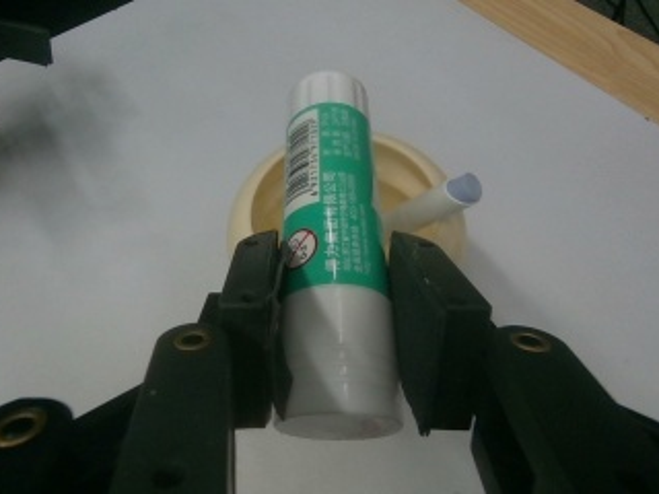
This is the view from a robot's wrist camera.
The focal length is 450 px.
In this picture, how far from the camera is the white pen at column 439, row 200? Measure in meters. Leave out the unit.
0.171
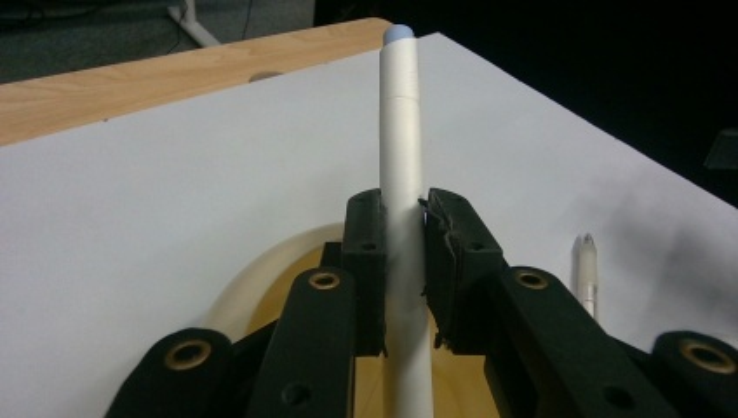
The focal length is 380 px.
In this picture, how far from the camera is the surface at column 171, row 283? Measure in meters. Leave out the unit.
0.189
